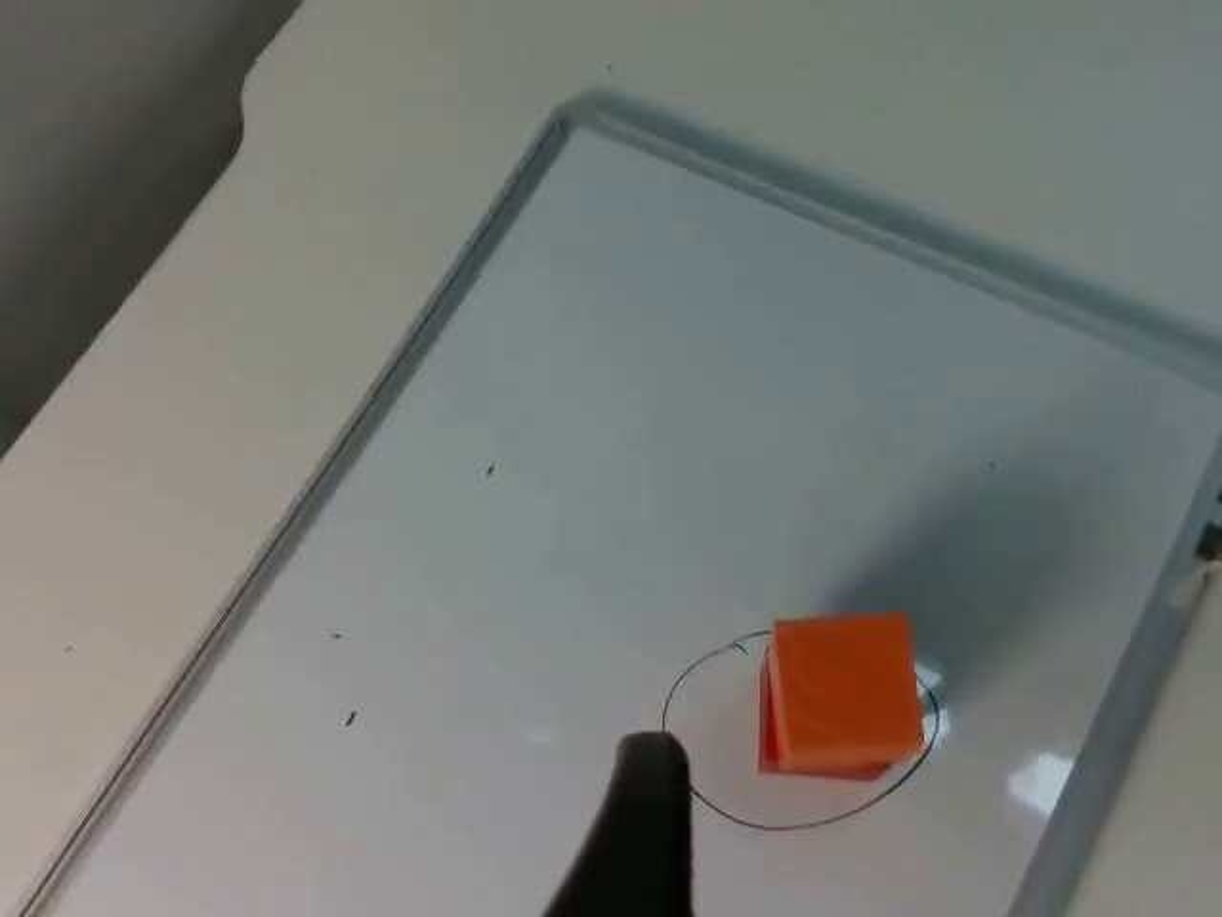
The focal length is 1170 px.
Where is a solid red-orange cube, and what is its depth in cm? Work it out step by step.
Pixel: (842, 673)
Edge pixels: (769, 700), (918, 685)
Span in the image = √((918 - 769)² + (700 - 685)²) = 150 px
Physical span ≈ 5.4 cm
Distance from the camera = focal length · physical span / span in the image = 1170 · 5.4 / 150 = 42.1 cm
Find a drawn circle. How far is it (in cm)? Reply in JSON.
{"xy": [711, 711], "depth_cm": 52.1}
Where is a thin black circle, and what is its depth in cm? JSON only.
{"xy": [821, 822], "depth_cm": 50.0}
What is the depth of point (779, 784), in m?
0.507
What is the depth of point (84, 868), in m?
0.529
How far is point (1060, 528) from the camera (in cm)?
53.8
